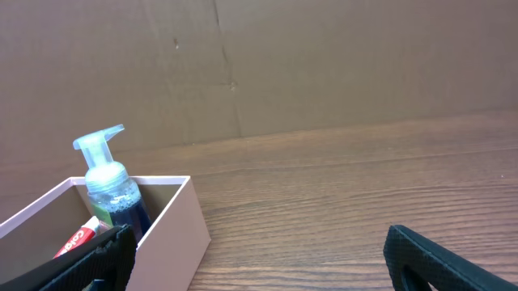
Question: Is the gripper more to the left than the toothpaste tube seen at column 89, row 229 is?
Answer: No.

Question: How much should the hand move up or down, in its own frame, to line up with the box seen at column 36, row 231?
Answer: Down: 15.2 cm.

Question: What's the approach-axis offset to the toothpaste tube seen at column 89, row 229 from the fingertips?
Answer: 18.5 cm.

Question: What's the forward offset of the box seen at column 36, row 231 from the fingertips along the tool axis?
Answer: 16.5 cm.

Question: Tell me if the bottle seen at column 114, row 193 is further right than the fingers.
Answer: No.

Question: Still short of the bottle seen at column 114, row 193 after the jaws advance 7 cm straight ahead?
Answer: Yes.

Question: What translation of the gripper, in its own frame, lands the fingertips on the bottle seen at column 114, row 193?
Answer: Left: 15.4 cm; down: 9.4 cm; forward: 16.1 cm.

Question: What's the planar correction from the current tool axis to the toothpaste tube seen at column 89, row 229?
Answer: Left: 21.6 cm; down: 16.8 cm.

